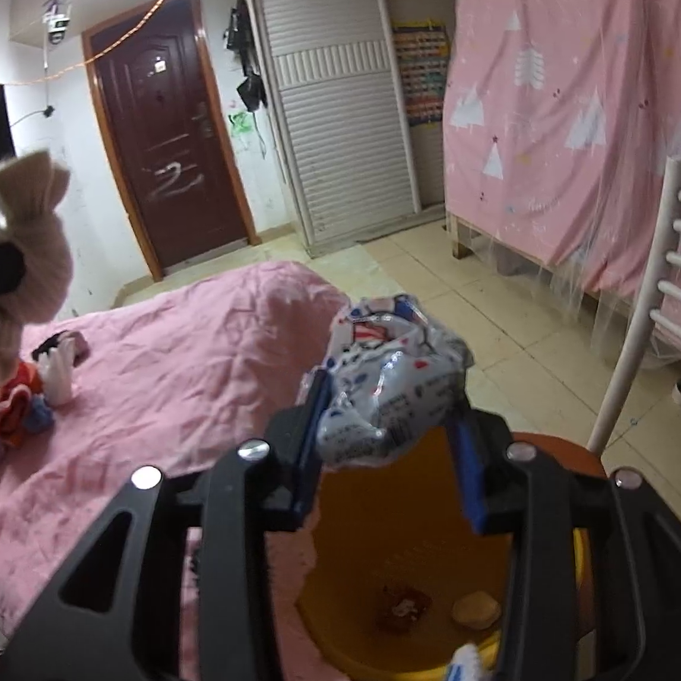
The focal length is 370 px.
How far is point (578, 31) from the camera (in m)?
0.842
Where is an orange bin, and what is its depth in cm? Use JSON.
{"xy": [417, 547], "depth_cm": 37.8}
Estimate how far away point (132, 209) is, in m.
2.104
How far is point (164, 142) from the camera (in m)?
2.054
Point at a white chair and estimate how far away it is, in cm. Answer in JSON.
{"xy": [656, 304], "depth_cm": 33.7}
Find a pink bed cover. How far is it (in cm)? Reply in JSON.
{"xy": [155, 374], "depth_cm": 25.6}
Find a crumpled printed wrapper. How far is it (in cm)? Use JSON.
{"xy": [393, 383], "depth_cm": 9.3}
